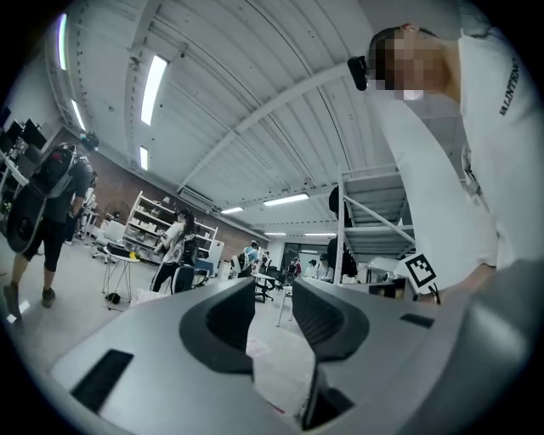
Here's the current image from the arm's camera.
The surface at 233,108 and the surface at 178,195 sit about 4.0 m from each other.
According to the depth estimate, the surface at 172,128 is 1.8 m from the camera.
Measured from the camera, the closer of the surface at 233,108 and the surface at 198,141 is the surface at 233,108.
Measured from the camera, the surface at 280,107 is 1.4 m away.
